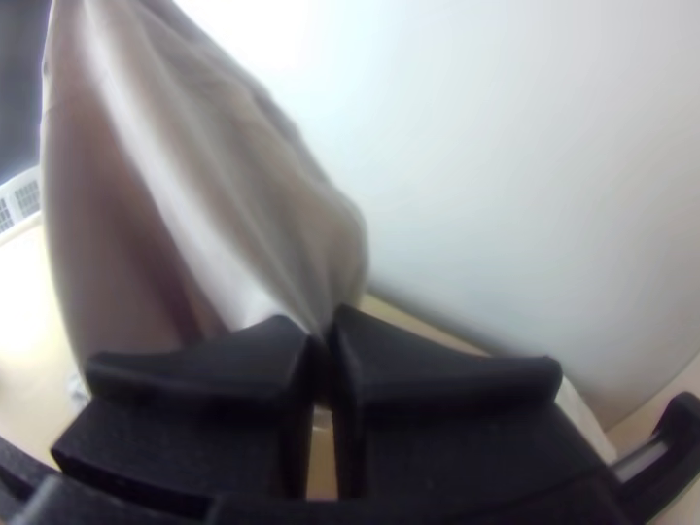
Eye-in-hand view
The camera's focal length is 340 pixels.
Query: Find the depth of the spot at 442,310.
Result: 0.683 meters, roughly.
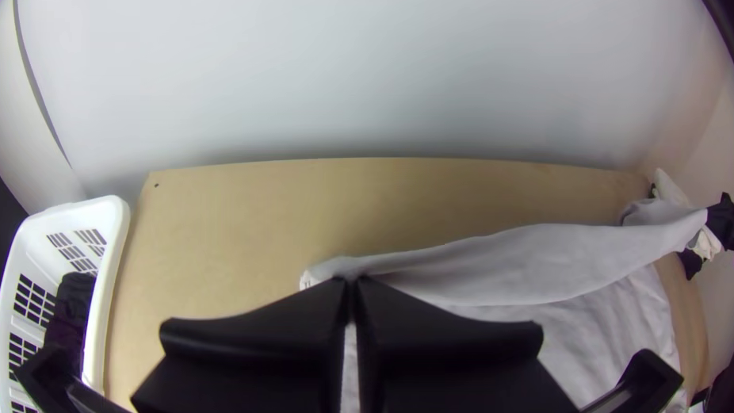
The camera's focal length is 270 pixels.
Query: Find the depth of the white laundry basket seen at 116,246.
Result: 0.196 meters, roughly.
